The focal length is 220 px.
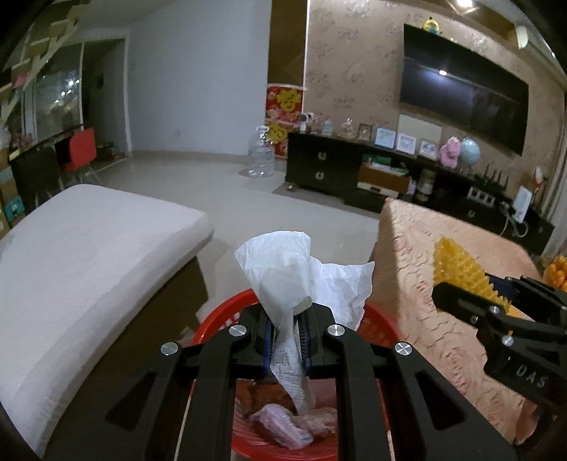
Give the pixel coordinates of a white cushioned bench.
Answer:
(78, 241)

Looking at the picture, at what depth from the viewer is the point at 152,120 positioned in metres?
2.23

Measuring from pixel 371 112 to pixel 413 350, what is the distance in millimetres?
1828

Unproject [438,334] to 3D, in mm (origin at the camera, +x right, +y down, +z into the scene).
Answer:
(237, 150, 250)

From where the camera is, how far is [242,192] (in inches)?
61.97

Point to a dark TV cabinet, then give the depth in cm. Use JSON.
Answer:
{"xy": [338, 164], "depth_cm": 135.5}

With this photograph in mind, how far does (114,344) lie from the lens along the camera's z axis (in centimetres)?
27.2

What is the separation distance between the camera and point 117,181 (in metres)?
1.83

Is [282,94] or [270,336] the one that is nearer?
[270,336]

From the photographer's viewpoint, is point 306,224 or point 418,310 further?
point 306,224

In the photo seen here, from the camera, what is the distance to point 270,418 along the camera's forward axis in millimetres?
185

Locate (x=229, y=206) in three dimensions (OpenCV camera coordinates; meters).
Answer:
(-0.350, -0.187, 1.375)

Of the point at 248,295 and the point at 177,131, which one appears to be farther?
the point at 177,131

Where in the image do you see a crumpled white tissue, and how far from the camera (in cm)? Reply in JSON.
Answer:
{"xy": [283, 273], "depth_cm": 10.6}

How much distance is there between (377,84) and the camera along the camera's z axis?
129.2 cm

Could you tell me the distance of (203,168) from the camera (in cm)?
200.3

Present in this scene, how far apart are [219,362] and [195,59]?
2.65 m

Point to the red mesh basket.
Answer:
[209, 323]

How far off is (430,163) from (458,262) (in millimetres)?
1370

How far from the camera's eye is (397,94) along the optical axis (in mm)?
1269

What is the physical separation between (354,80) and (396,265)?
1.63 metres
